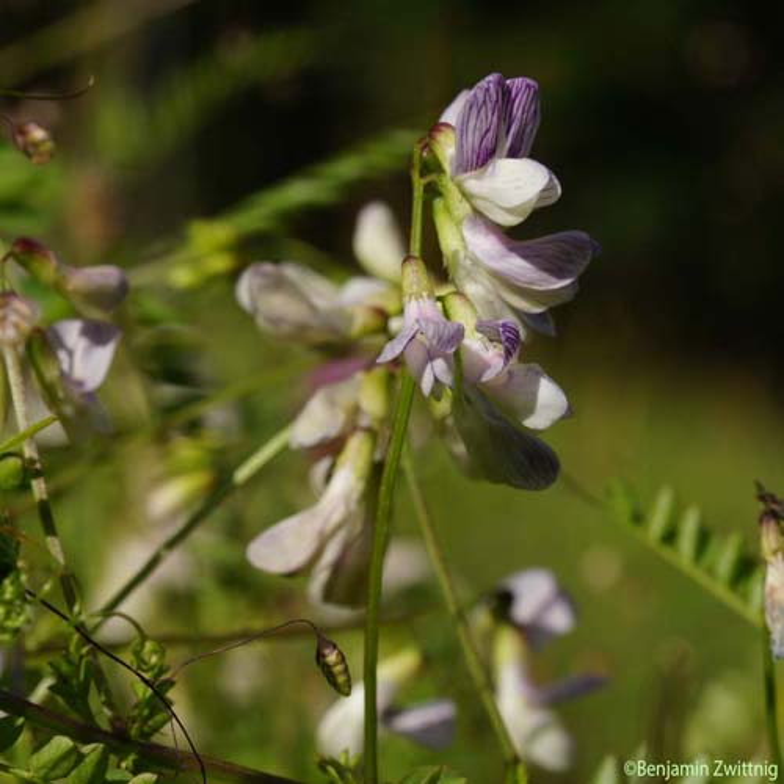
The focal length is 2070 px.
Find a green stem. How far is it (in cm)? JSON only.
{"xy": [199, 516], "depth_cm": 24.2}
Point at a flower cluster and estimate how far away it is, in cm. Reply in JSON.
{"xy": [425, 333], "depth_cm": 20.7}
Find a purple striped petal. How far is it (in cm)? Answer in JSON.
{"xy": [530, 256], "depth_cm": 21.3}
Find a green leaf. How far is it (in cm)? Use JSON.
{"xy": [693, 549], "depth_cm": 26.3}
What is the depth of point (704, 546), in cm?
26.4
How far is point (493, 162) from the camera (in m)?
0.21
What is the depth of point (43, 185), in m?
0.34
